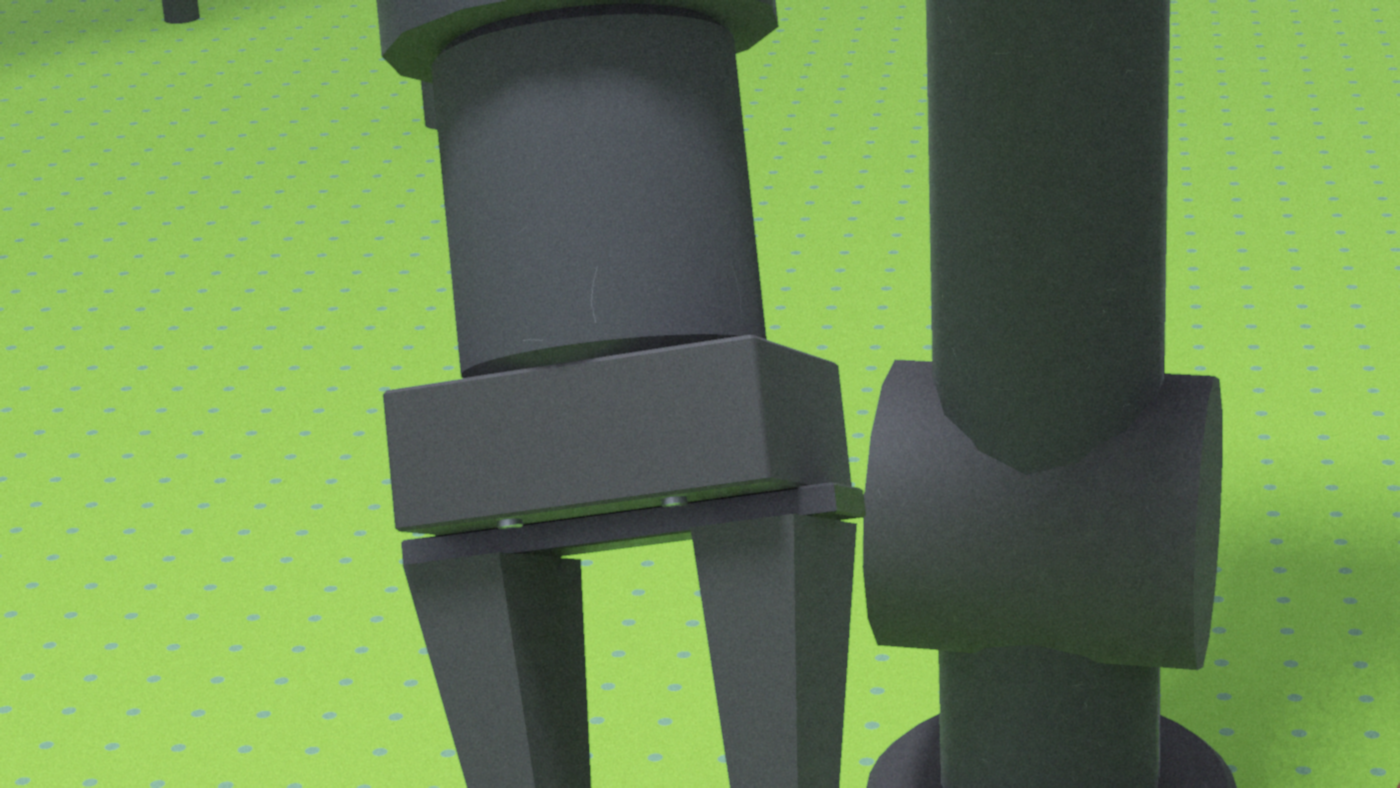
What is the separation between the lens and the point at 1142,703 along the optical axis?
1029 mm

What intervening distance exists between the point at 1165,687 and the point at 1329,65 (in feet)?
2.88

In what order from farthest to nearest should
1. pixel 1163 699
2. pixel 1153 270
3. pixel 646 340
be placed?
1. pixel 1163 699
2. pixel 1153 270
3. pixel 646 340

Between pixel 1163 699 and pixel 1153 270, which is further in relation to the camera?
pixel 1163 699

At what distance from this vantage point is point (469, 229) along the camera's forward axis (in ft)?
1.84

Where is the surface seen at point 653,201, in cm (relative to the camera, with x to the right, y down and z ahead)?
(-0.9, -3.7, 54.9)

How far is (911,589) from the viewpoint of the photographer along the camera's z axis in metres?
0.99

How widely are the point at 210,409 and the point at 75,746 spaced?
35.1 cm

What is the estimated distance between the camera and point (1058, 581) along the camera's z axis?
0.98 metres

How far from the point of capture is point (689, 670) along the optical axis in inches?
48.63

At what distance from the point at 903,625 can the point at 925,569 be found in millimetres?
29

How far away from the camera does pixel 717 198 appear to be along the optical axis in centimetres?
55.8

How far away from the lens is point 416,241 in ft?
5.73

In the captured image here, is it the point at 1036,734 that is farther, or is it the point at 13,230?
the point at 13,230

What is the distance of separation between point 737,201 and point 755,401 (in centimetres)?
5.0

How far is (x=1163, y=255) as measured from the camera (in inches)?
38.59

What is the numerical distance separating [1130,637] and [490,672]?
18.41 inches

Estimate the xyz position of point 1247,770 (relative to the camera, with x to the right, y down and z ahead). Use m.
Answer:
(0.217, 0.149, 1.135)

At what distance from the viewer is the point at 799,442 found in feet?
1.81

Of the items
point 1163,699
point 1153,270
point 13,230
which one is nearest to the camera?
point 1153,270

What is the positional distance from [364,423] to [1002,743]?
1.845 ft

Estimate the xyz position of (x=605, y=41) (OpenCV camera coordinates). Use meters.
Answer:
(-0.018, -0.068, 0.551)
